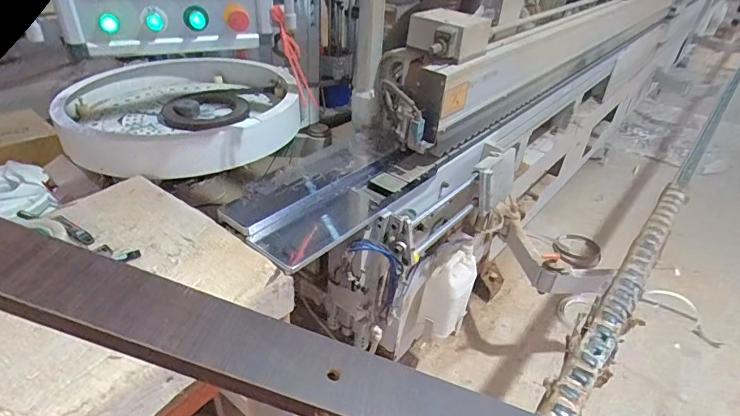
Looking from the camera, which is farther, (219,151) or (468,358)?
(468,358)

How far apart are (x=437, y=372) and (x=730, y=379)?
1.359 metres

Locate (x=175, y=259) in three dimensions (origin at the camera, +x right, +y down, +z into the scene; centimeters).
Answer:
(-35.5, 9.5, 81.9)

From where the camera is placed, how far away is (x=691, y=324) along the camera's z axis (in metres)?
2.257

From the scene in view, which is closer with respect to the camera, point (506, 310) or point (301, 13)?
point (506, 310)

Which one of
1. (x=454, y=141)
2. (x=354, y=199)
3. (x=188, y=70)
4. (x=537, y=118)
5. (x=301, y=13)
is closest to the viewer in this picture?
(x=354, y=199)

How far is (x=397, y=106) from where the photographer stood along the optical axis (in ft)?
3.615

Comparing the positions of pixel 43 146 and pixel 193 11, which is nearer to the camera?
pixel 193 11

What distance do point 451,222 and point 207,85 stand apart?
3.006ft

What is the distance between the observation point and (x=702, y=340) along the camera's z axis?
219.1cm

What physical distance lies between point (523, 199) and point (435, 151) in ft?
4.687

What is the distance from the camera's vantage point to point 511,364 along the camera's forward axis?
188.9 centimetres

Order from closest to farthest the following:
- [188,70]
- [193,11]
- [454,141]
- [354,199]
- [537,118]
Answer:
[193,11]
[354,199]
[454,141]
[188,70]
[537,118]

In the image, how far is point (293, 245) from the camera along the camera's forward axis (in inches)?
51.10

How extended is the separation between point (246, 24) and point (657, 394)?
209.3 centimetres

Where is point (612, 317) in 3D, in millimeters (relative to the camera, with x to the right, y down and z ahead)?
(449, 202, 827)

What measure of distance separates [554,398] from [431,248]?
0.708 metres

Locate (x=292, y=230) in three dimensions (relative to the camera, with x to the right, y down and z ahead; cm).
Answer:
(-21.8, 6.3, 125.5)

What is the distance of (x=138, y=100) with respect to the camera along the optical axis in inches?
54.81

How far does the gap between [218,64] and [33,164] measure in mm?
1344

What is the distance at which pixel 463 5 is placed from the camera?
1435 millimetres

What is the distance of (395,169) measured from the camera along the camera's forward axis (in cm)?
115.1

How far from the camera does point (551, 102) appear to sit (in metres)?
2.243
